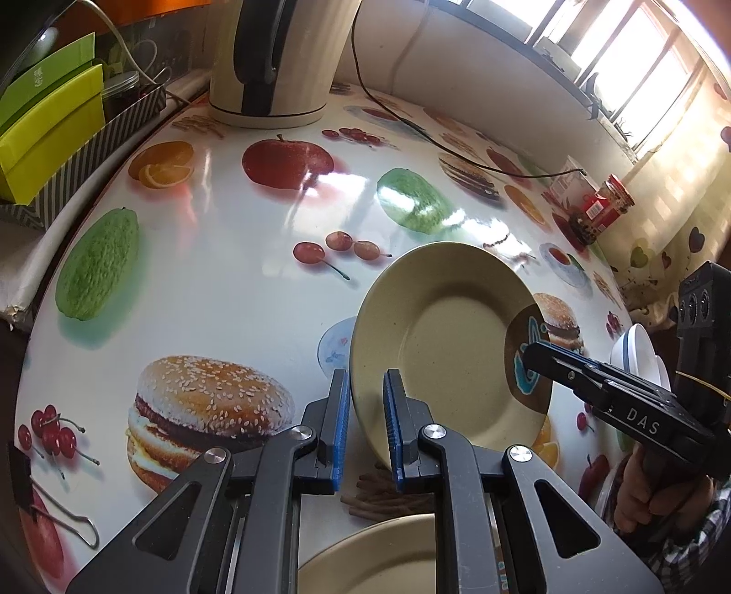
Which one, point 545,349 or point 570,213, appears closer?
point 545,349

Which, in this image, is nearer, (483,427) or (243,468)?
(243,468)

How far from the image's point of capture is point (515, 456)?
6.2 centimetres

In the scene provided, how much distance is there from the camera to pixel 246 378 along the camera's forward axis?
0.134m

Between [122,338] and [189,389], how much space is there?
54 mm

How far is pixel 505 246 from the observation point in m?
0.264

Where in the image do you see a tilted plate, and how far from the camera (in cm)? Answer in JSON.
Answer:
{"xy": [450, 339], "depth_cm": 15.2}

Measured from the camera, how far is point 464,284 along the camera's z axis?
159 mm

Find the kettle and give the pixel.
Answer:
(279, 60)

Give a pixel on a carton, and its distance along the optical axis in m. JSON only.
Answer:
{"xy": [567, 183], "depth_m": 0.385}

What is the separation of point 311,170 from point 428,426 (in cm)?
22.1

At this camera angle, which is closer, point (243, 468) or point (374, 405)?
point (243, 468)

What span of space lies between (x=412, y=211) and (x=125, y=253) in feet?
0.759

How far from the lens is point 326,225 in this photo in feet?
0.646

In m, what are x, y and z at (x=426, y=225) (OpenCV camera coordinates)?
(0.055, -0.071, 0.234)

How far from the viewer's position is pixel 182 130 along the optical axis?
0.202 meters

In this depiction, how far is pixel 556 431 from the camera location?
17.9 centimetres

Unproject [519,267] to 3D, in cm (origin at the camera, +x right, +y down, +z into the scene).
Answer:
(16.1, -4.0, 25.6)

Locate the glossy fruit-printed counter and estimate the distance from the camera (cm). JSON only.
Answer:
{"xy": [346, 183], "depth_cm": 22.7}

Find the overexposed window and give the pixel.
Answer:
[639,67]

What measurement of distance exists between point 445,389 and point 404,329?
0.041 m

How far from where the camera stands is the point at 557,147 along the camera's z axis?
0.432 meters
